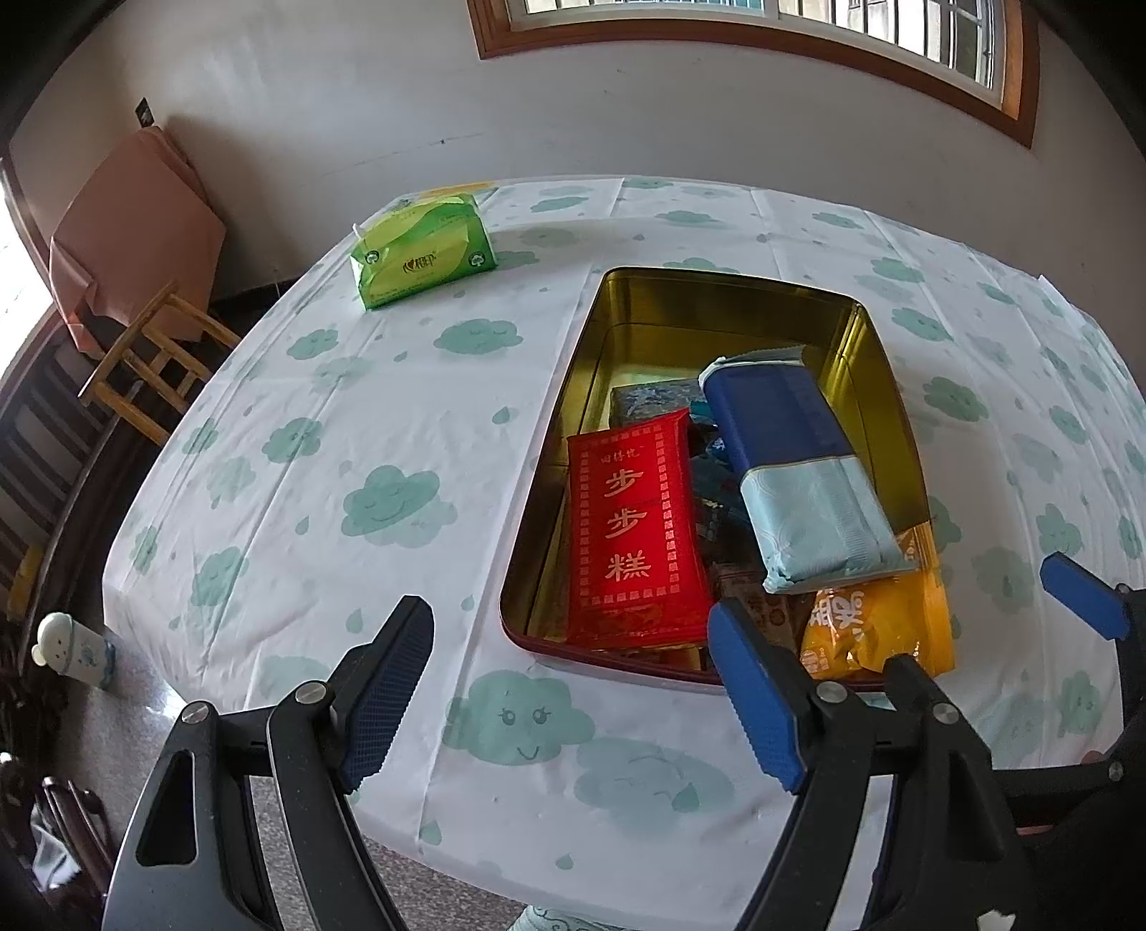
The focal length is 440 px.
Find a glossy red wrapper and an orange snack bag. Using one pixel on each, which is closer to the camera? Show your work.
Glossy red wrapper: pixel (638, 586), depth ~ 16.2 cm
Orange snack bag: pixel (861, 625), depth ~ 13.6 cm
Compare the depths: 13.6 < 16.2
Closer to the camera: orange snack bag
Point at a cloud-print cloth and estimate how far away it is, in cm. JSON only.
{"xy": [352, 467], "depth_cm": 27.0}
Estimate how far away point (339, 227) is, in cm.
133.3
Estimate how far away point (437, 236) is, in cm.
34.4
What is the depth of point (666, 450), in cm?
18.9
